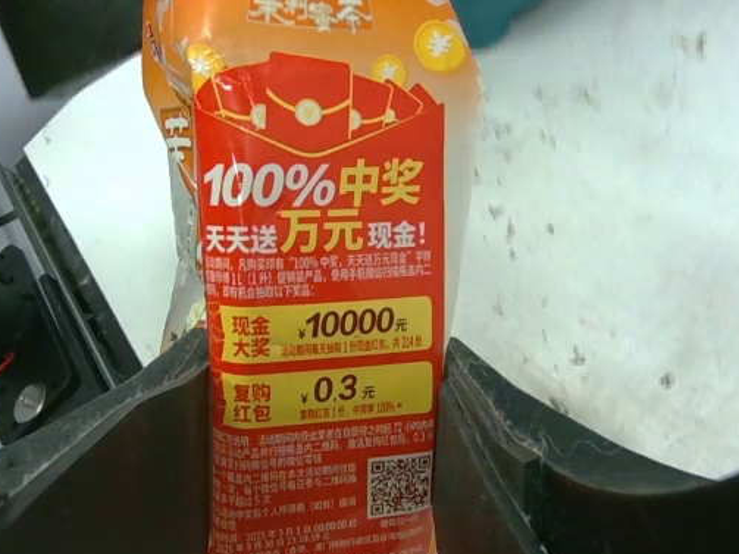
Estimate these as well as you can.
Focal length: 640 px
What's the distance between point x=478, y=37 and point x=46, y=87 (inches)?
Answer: 10.2 in
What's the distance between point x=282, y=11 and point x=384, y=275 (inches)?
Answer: 2.0 in
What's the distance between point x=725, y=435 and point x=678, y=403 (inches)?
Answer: 0.8 in
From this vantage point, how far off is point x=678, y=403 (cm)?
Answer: 26.2 cm
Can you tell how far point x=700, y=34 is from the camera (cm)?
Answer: 34.4 cm
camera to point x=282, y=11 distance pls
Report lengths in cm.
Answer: 11.2 cm
